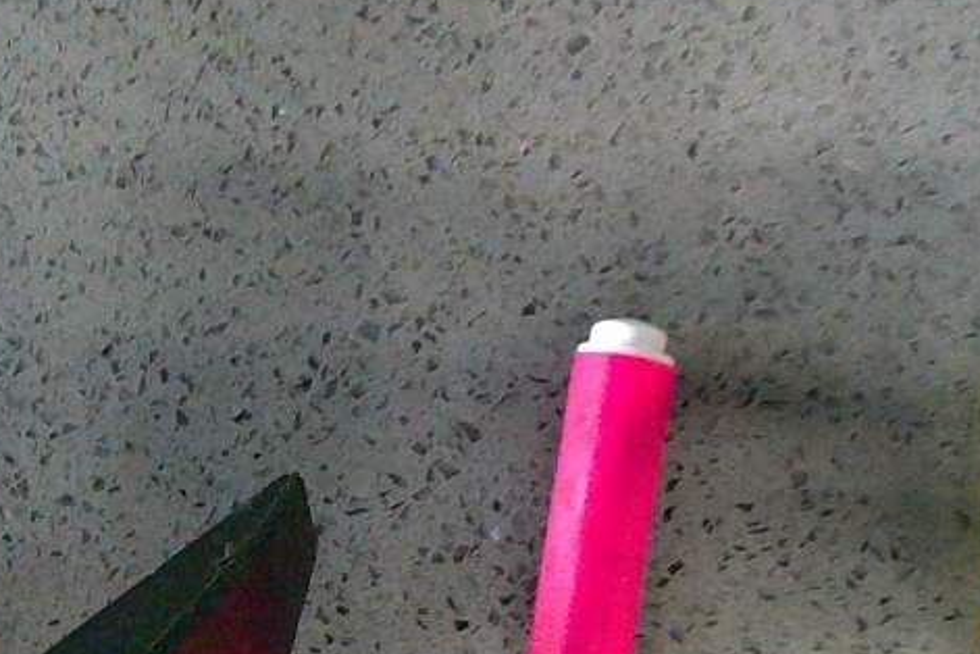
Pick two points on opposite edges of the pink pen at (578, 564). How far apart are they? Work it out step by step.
Physical size ≈ 1.5 cm
Edges: (543, 559), (644, 574)
Apparent size = sqrt((644 - 543)^2 + (574 - 559)^2) = 102 px
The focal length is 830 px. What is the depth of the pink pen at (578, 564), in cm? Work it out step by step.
Depth = focal length * physical size / apparent size = 830 * 1.5 / 102 = 12.2 cm
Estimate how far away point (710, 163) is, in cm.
13.6
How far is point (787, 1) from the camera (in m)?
0.139
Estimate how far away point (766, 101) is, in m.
0.137
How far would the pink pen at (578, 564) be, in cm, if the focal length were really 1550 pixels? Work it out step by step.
Depth = focal length * physical size / apparent size = 1550 * 1.5 / 102 = 22.8 cm
